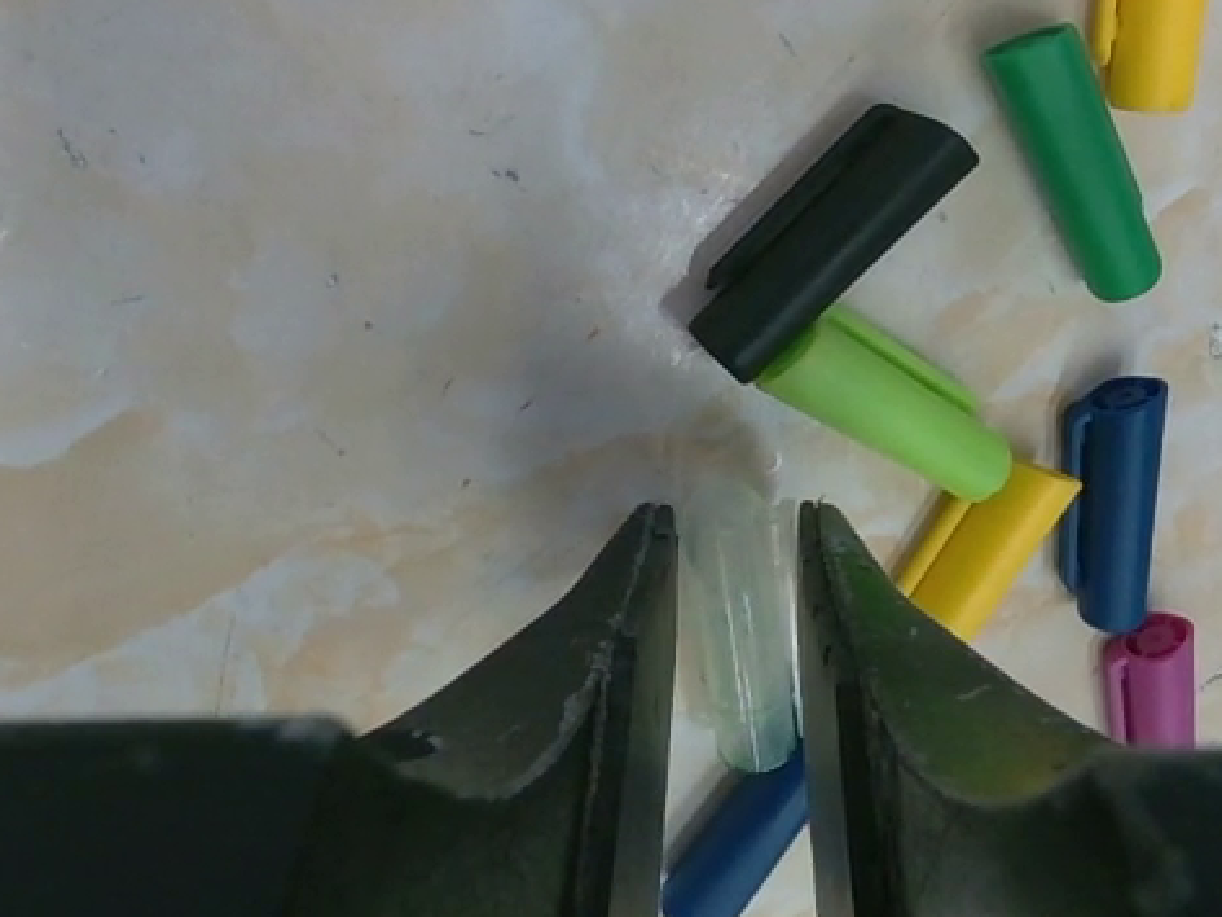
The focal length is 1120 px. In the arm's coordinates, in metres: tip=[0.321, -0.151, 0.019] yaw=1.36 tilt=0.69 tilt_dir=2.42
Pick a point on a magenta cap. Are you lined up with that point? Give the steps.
Magenta cap: pixel (1148, 656)
Going straight down, the gripper lands at: (715, 511)
Error right in the picture ≈ 0.075 m
Error up in the picture ≈ -0.036 m
Picture right, in the arm's axes = (cos(yaw), sin(yaw)) = (cos(1.36), sin(1.36)) = (0.209, 0.978)
Picture up, in the arm's axes = (-sin(yaw), cos(yaw)) = (-0.978, 0.209)
Move = error right × picture right + error up × picture up = 0.075 × (0.209, 0.978) + (-0.036) × (-0.978, 0.209) = (0.051, 0.066) m
Goal = tip + move = (0.321, -0.151) + (0.051, 0.066) = (0.372, -0.085) m
Distance to move = √(0.051² + 0.066²) = 0.083 m
Lined up (within 0.02 m)? 0.083 ≥ 0.02, so no
